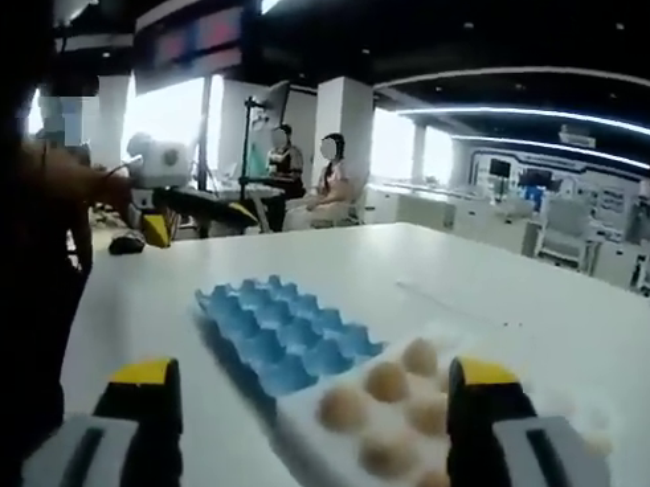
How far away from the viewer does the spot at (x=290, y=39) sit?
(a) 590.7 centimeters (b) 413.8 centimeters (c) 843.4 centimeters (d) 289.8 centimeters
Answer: (d) 289.8 centimeters
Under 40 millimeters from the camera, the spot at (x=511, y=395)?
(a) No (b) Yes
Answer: (a) No
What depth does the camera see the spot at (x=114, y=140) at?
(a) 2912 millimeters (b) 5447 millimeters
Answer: (a) 2912 millimeters
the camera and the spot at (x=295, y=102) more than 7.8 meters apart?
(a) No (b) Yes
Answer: (a) No
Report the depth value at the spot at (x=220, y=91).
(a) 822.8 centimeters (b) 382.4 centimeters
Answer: (b) 382.4 centimeters
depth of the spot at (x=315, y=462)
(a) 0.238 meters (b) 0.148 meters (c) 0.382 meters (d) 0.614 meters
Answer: (b) 0.148 meters
